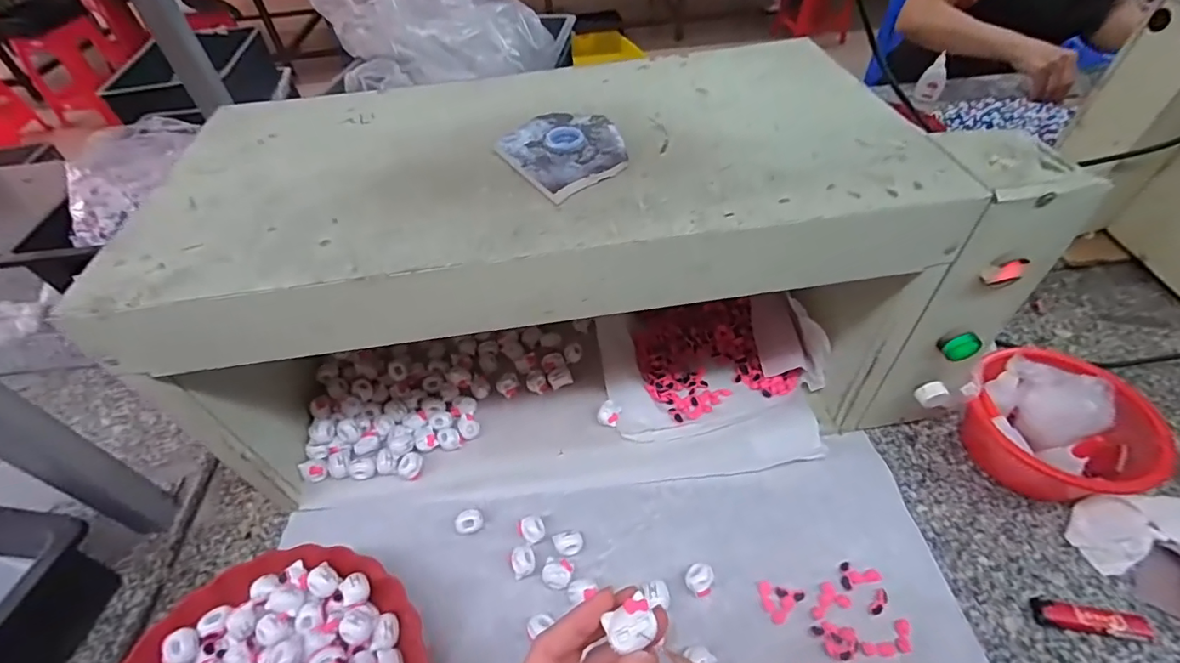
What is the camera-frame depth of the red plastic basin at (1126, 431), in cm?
46.9
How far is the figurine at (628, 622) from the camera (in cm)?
25.1
